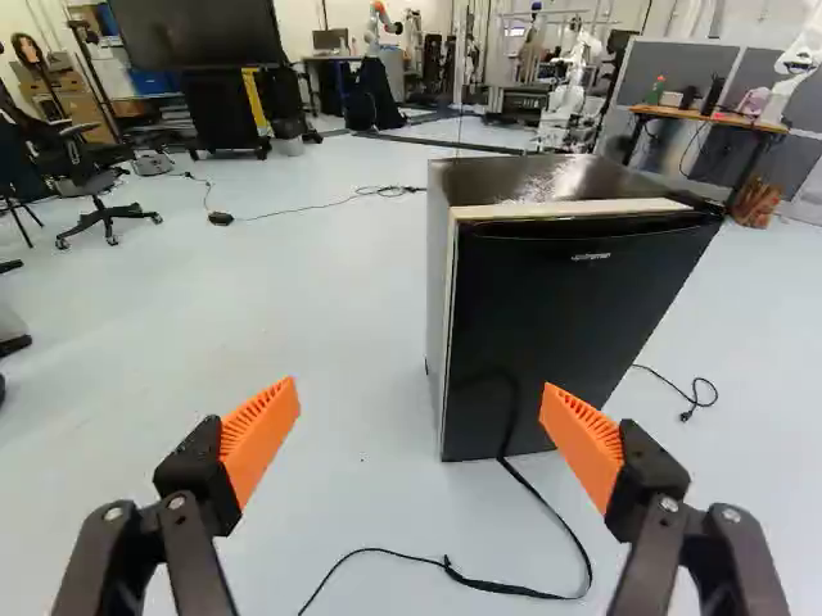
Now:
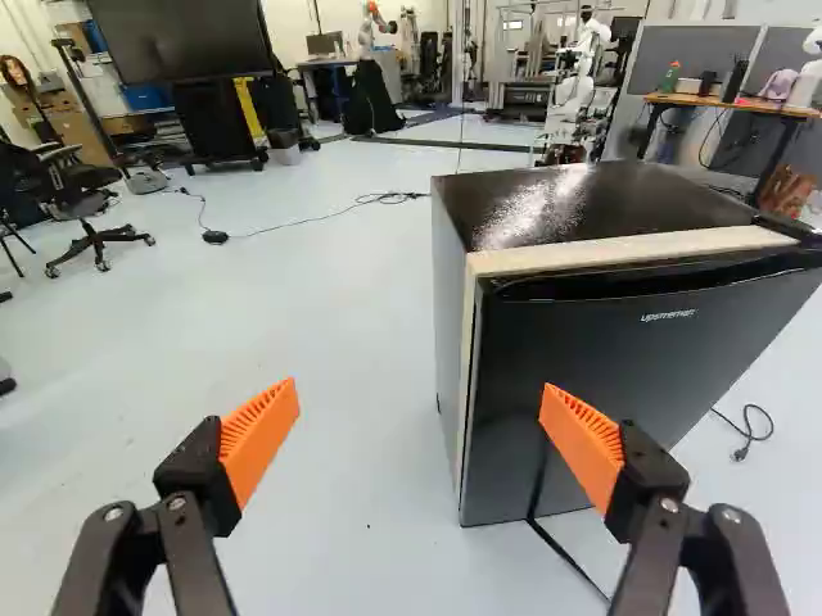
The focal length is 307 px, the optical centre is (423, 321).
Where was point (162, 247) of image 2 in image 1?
[169, 225]
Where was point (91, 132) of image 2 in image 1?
[97, 113]
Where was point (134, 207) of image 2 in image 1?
[140, 187]
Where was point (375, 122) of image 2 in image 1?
[377, 119]
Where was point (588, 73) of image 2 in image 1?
[580, 83]
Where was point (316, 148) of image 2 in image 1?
[319, 140]
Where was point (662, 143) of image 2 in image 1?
[646, 151]
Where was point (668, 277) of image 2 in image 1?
[592, 229]
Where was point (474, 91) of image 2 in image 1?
[475, 95]
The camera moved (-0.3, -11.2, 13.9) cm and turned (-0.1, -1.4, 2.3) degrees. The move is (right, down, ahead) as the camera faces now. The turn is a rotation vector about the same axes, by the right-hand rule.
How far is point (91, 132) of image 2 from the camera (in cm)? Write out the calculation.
Match in image 1: (97, 113)
Lens distortion: too large to triangulate
Estimated depth ≈ 334.9 cm
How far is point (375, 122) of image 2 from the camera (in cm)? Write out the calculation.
Match in image 1: (377, 119)
Lens distortion: small
With the camera's turn undone = (377, 119) rotated by (0.1, 1.4, -2.3) degrees = (377, 121)
Disparity in x = 377 - 375 = 2 px, too small to triangulate
Estimated depth ≈ 473.2 cm
